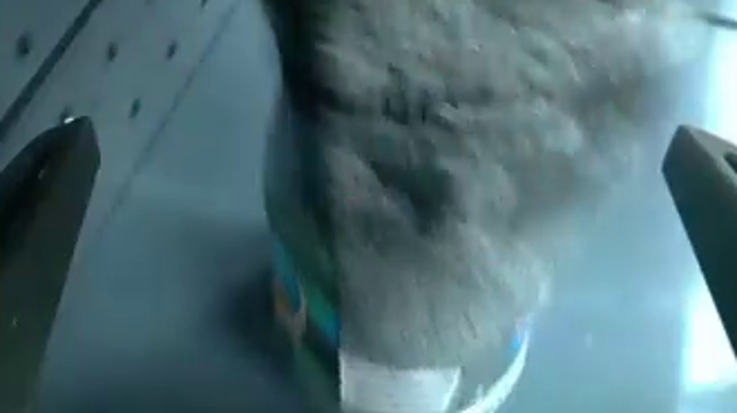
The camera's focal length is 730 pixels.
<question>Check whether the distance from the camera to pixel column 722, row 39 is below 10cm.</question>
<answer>No.</answer>
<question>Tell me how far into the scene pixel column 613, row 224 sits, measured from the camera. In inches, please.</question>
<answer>8.3in.</answer>
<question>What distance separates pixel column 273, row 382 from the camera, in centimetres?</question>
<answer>18.5cm.</answer>
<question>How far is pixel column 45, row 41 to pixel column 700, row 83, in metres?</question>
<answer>0.195m.</answer>
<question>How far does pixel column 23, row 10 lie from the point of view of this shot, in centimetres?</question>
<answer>15.2cm.</answer>
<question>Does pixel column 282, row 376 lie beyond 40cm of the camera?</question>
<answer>No.</answer>
